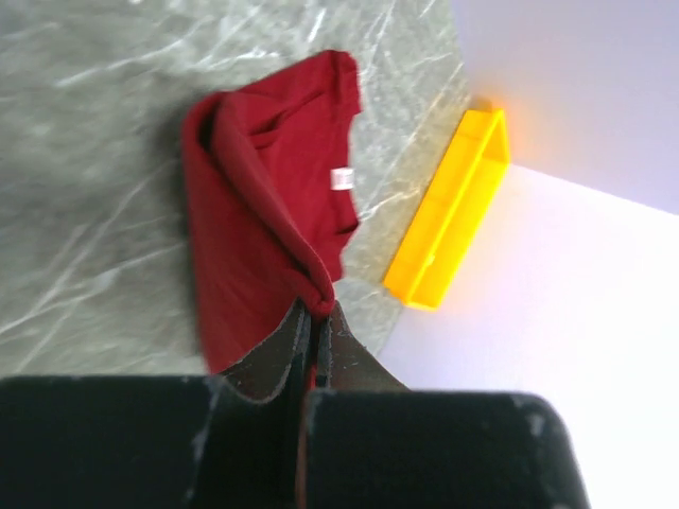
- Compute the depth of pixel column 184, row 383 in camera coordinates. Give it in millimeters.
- 34 millimeters or so.
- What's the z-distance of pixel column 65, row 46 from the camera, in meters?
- Its depth is about 0.217 meters.
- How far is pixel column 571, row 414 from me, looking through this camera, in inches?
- Approximately 31.0 inches.
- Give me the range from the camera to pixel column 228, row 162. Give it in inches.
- Roughly 9.8 inches from the viewpoint.
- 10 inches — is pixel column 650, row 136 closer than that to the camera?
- No
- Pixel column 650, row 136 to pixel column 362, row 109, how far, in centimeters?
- About 44.8 centimeters, straight-line.
